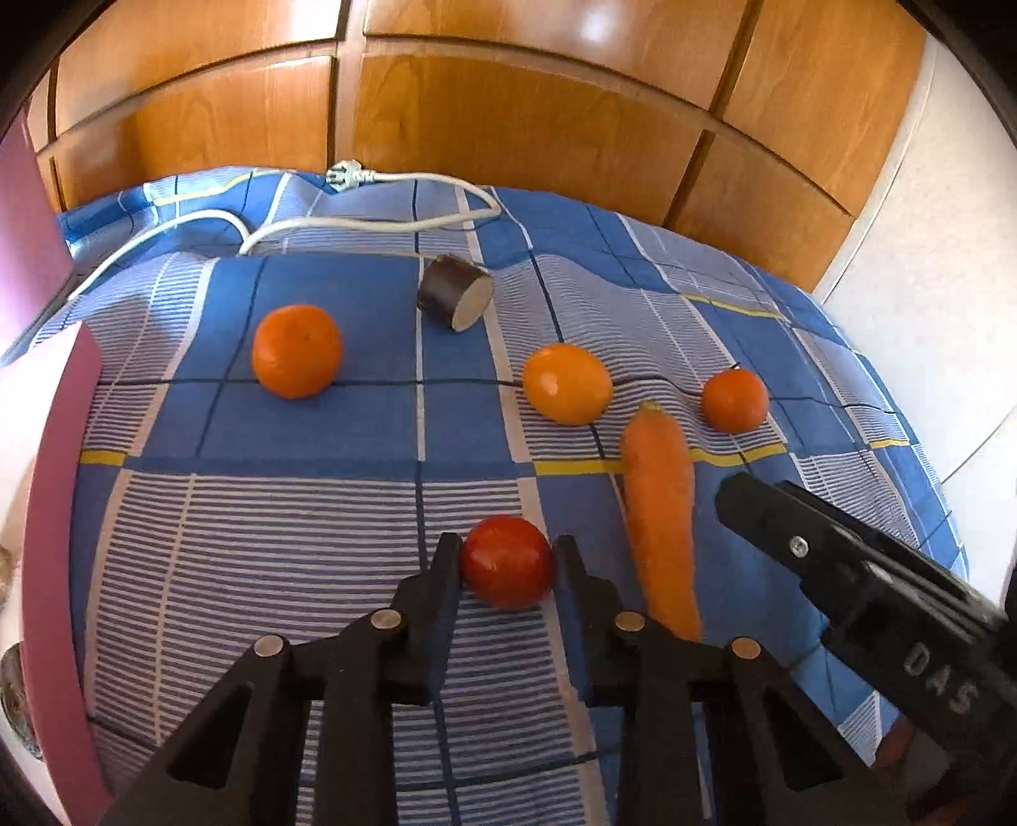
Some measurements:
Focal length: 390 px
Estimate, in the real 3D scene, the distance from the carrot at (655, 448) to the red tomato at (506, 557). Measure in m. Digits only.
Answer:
0.078
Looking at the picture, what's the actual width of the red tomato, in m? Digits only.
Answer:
0.026
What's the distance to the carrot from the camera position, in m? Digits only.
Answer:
0.146
